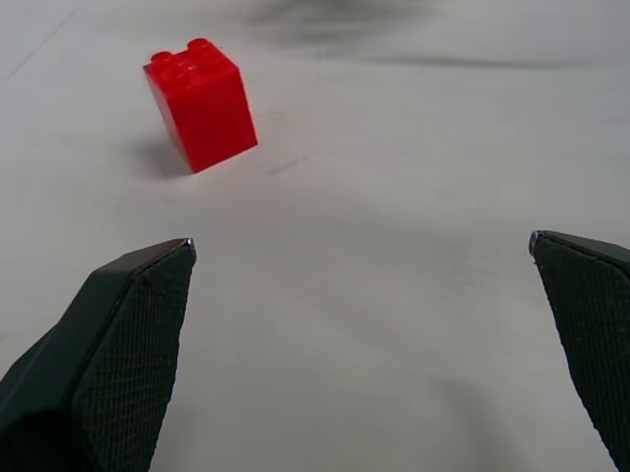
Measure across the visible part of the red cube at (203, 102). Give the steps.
Physical size ≈ 4.6 cm
Endpoints: (183, 51), (226, 157)
Apparent size = √((226 - 183)² + (157 - 51)²) = 114 px
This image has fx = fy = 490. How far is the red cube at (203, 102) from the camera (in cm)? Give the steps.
Distance from the camera = focal length × physical size / apparent size = 490 × 4.6 / 114 = 19.8 cm
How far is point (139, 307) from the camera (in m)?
0.073
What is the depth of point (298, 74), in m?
0.251
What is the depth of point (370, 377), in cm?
13.1
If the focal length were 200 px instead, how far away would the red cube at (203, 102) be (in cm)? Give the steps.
Distance from the camera = focal length × physical size / apparent size = 200 × 4.6 / 114 = 8.1 cm
